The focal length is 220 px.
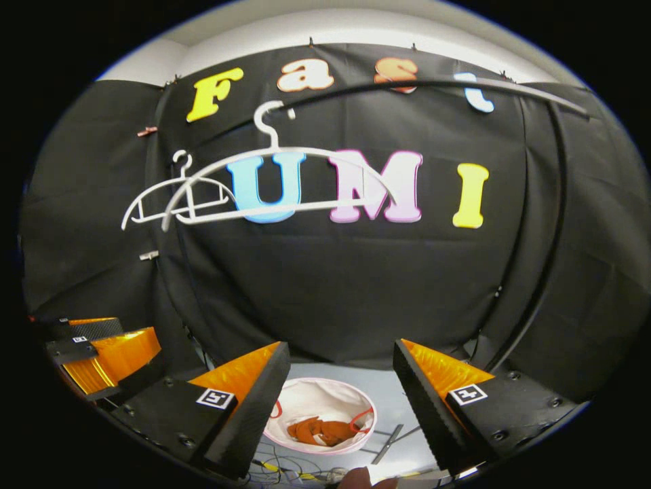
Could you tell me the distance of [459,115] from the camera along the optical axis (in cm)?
62.7

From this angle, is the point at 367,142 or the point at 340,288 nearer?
the point at 367,142

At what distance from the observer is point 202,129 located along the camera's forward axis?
710 mm

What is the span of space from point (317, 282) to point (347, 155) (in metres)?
0.587

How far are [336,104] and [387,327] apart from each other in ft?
3.757

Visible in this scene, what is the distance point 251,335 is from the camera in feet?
3.460

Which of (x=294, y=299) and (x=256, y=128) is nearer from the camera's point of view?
(x=256, y=128)

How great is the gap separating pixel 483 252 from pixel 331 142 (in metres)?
0.844

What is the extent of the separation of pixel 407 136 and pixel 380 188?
26.6cm

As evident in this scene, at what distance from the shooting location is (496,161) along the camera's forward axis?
26.20 inches

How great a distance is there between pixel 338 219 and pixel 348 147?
314mm

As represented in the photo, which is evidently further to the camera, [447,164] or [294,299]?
[294,299]

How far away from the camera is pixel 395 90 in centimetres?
63.4

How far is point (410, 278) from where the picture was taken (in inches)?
34.10

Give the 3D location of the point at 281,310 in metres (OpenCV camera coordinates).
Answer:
(-0.209, 0.350, 0.962)

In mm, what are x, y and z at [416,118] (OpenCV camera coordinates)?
(349, -569, 665)

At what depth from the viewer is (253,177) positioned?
0.777 metres

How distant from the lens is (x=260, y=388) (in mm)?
82

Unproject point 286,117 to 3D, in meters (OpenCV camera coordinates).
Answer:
(-0.159, -0.560, 0.704)

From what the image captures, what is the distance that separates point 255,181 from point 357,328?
0.871 meters

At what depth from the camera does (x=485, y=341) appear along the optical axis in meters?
0.879
